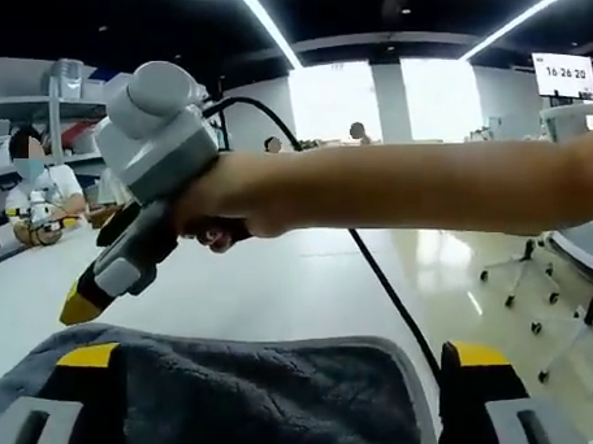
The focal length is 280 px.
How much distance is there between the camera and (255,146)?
4.784m

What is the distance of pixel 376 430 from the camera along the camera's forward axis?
9.9 centimetres

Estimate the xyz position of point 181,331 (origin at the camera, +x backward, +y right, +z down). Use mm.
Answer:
(-209, -99, 95)

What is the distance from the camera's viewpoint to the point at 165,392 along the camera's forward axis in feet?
0.417

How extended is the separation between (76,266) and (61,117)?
2644mm

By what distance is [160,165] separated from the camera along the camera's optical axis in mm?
143

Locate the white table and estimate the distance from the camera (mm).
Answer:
(250, 286), 287 mm

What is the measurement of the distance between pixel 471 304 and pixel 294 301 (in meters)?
1.398

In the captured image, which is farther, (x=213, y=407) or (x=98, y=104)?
(x=98, y=104)

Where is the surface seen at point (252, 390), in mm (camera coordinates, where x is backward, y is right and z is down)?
(-130, -23, 94)

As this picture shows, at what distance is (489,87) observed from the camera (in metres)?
3.827

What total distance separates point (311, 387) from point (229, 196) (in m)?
0.119

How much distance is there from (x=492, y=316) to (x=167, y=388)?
4.790 feet

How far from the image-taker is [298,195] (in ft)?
0.486

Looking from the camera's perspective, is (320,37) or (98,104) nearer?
(98,104)

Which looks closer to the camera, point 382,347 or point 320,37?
point 382,347

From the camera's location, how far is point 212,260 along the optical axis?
0.376 metres

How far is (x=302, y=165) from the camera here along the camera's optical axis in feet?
0.485

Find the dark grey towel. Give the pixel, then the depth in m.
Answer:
[263, 435], 0.101 m
